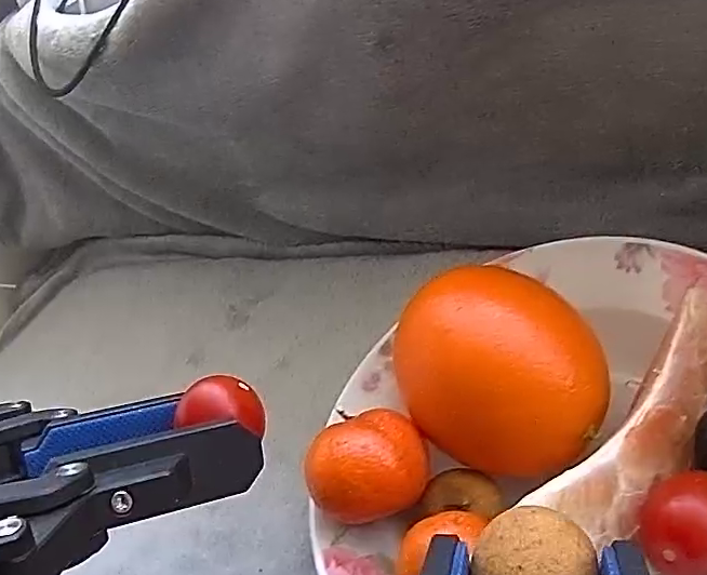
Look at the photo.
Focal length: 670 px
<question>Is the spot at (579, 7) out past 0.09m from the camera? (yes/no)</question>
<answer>yes</answer>
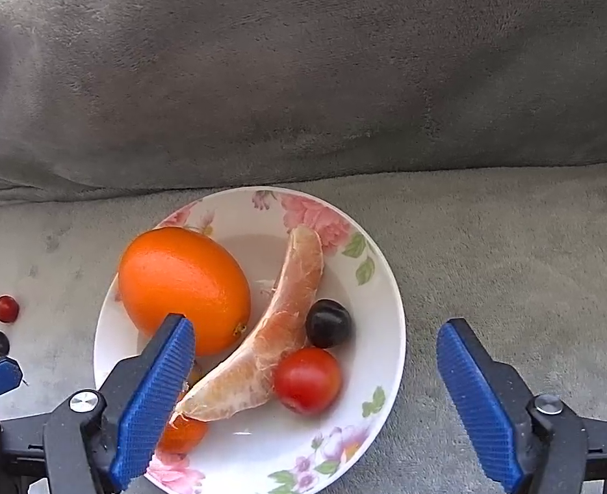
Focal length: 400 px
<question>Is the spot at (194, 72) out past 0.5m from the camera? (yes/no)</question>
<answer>no</answer>
